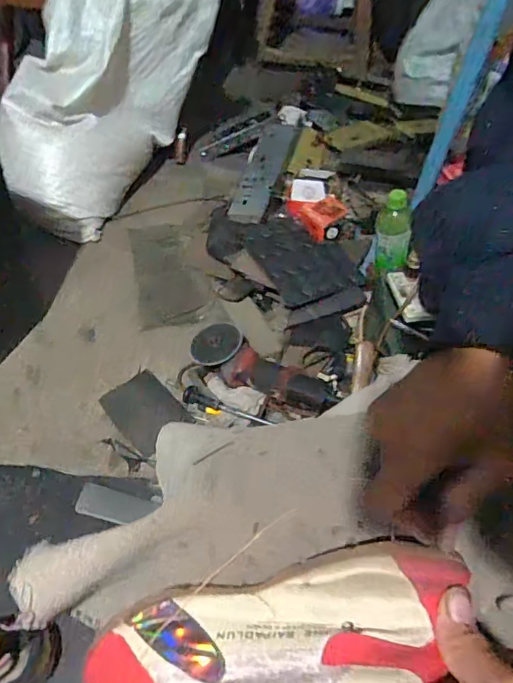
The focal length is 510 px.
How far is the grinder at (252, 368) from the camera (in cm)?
89.8
